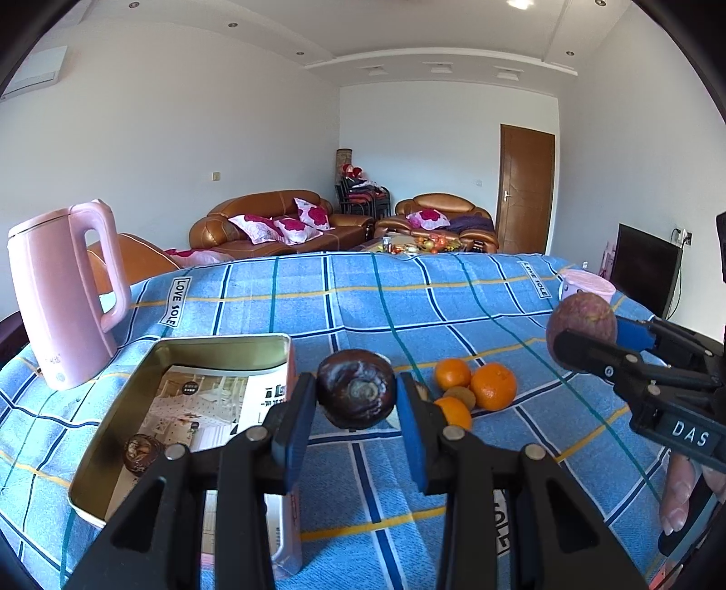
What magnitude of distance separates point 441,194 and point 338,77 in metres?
2.519

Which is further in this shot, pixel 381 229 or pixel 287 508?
pixel 381 229

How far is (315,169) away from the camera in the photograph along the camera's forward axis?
3.678 meters

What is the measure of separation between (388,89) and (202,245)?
376.5 centimetres

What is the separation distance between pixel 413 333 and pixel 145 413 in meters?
0.319

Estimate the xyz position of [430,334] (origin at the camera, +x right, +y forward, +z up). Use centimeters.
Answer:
(9.7, 34.4, -3.0)

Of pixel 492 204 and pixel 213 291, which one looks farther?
pixel 492 204

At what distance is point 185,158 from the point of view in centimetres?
188.2

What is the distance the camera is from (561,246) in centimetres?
313.0

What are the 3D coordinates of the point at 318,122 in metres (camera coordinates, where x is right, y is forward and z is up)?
(-0.544, 3.459, 2.822)

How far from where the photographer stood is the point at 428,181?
380.2 cm

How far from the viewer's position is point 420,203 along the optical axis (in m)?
3.634

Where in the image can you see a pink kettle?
(64, 295)

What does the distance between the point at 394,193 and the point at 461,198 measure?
108.7 cm

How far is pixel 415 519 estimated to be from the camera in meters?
0.134

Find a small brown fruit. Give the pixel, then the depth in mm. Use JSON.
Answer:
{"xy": [459, 397], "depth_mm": 214}

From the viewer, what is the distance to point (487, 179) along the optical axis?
3.481 m

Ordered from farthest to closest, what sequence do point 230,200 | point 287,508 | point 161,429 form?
point 230,200
point 161,429
point 287,508

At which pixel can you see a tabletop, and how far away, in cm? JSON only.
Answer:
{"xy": [409, 318], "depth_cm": 37.5}

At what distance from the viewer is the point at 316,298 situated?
394 millimetres

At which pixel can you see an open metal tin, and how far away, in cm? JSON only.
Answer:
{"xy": [136, 409], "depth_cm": 18.0}
